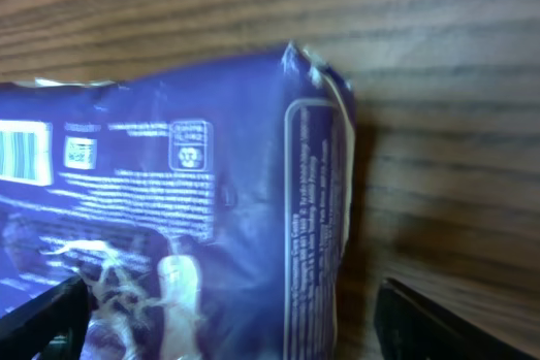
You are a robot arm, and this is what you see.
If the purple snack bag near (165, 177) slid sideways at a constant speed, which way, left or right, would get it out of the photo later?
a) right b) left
a
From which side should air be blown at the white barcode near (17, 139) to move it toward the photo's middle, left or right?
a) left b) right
a
